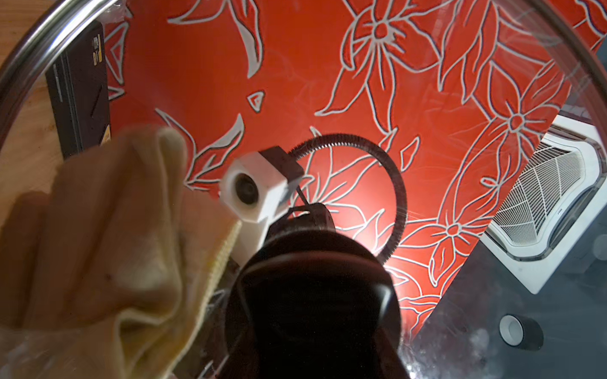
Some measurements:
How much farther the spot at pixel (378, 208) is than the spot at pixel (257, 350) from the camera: 25.3 in.
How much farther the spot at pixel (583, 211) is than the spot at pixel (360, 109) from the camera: 36.3 in.
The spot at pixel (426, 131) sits 25.1 in from the camera.
